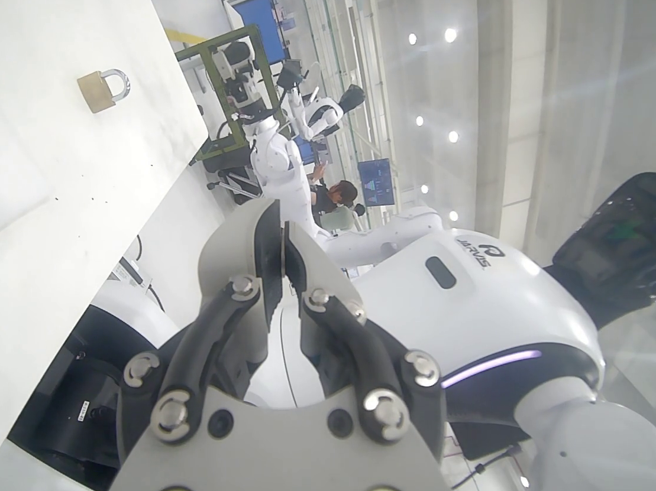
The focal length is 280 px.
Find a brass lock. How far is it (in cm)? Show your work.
Location: (94, 85)
Endpoints: (99, 71), (113, 105)
Apparent size = √((113 - 99)² + (105 - 71)²) = 37 px
Real size ≈ 4.6 cm
Depth = focal length × real size / apparent size = 280 × 4.6 / 37 = 34.8 cm
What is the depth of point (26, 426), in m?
0.467
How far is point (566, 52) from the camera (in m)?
2.722
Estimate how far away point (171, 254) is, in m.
1.560
